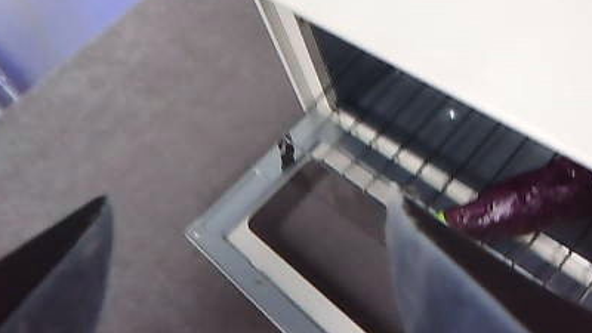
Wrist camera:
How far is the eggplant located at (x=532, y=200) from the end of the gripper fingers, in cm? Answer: roughly 34.0 cm
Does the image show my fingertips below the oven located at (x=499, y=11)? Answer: Yes.
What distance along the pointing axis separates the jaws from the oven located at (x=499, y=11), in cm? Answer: Around 28.4 cm forward.
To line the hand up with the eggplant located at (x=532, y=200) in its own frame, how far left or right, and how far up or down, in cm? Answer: It's 17.5 cm right and 14.9 cm down in the gripper's frame.
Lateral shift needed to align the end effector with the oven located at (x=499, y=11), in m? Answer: It's 0.150 m right.
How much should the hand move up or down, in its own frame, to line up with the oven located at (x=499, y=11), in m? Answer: The gripper's vertical error to the oven located at (x=499, y=11), expressed in its own frame, is 0.035 m down.
